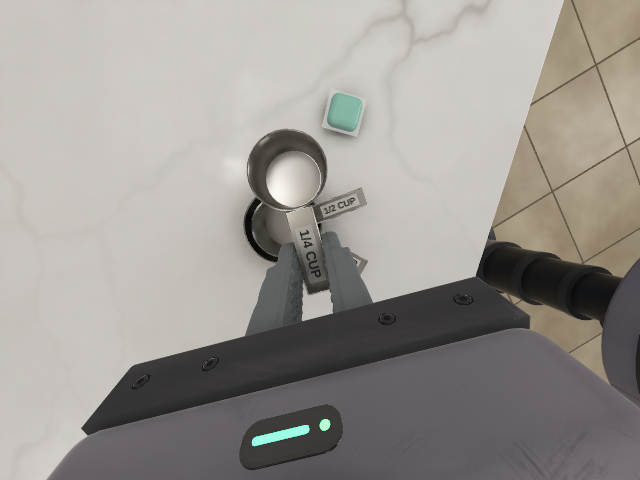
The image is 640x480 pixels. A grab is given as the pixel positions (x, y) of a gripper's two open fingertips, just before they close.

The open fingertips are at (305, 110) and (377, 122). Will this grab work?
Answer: Yes

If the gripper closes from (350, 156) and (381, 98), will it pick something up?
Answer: No

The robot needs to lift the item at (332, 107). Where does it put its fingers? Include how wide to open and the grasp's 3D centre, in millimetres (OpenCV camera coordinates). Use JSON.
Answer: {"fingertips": [[317, 105], [369, 125]], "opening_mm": 67, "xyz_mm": [28, -149, 294]}

